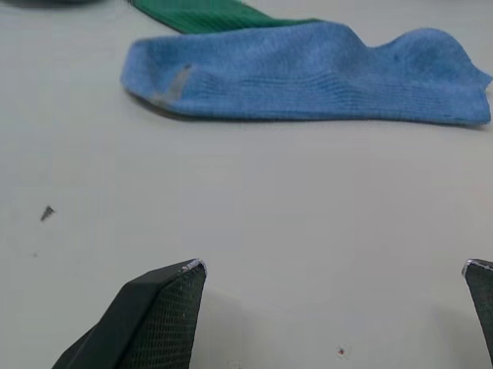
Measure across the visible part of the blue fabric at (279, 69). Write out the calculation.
Real size ≈ 21.8 cm
Edge pixels: (124, 66), (489, 75)
Size in pixels = √((489 - 124)² + (75 - 66)²) = 365 px
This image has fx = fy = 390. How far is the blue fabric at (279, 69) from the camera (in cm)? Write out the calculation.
Distance = focal length × real size / size in pixels = 390 × 21.8 / 365 = 23.3 cm
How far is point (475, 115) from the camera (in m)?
0.219
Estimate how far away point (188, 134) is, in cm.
17.7
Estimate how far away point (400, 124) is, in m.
0.209
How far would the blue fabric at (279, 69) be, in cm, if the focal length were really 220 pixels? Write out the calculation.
Distance = focal length × real size / size in pixels = 220 × 21.8 / 365 = 13.1 cm
